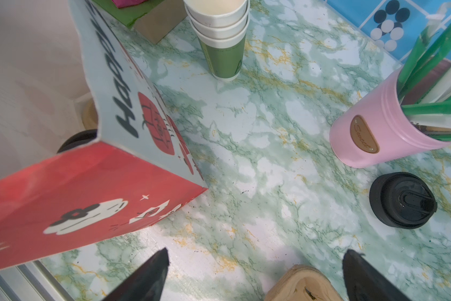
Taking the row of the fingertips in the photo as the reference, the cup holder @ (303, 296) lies below it.
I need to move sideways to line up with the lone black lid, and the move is 10.0 in to the right.
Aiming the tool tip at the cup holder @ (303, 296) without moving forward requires 3.1 in to the right and 8.2 in down.
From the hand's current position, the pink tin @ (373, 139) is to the right.
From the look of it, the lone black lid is 11.9 in from the camera.
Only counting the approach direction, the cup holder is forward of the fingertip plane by 3.7 in.
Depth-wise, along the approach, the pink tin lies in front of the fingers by 6.9 in.
